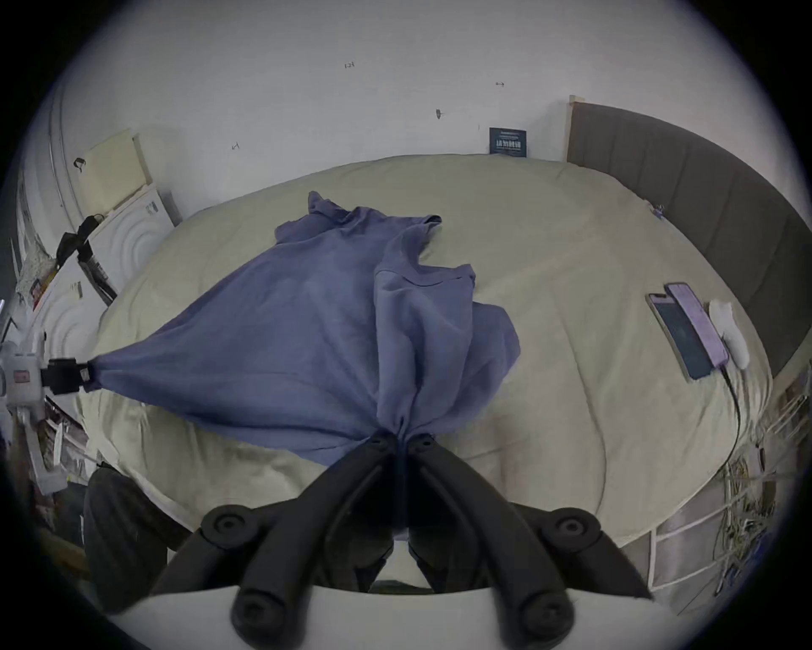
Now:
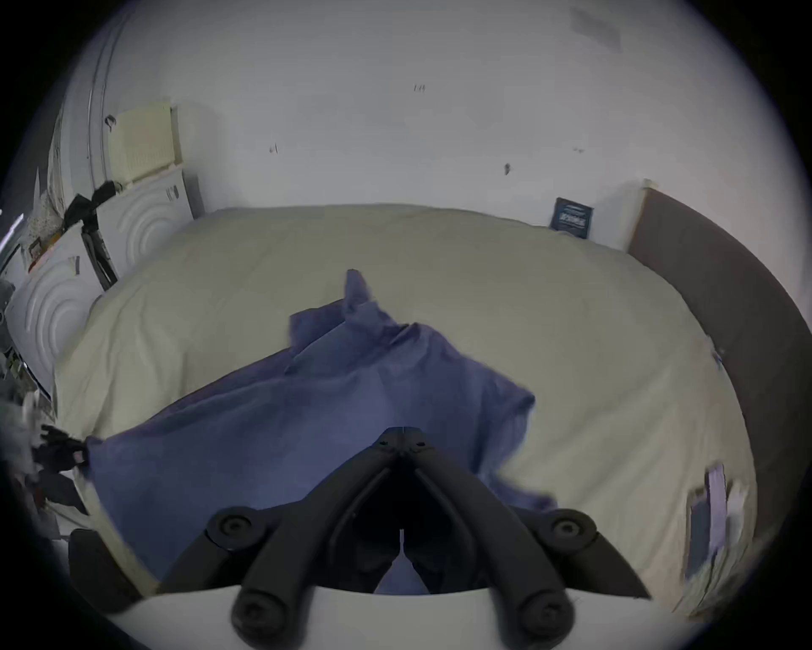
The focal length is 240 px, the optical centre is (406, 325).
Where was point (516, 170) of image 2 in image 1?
[447, 113]
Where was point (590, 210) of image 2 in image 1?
[523, 132]
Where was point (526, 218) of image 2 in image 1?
[463, 151]
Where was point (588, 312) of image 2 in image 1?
[506, 189]
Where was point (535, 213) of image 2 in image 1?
[471, 145]
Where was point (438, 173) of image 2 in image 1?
[380, 131]
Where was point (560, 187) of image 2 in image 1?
[490, 119]
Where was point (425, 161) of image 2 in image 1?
[366, 123]
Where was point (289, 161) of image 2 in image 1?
[250, 152]
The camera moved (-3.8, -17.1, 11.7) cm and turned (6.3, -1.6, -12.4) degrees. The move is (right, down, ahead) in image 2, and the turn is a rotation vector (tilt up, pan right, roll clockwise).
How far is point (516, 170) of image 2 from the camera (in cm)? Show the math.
Match in image 1: (447, 113)
Lens distortion: too large to triangulate
Depth by eye ≈ 69.2 cm
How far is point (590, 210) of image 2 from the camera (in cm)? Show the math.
Match in image 1: (523, 132)
Lens distortion: too large to triangulate
Depth by eye ≈ 69.6 cm
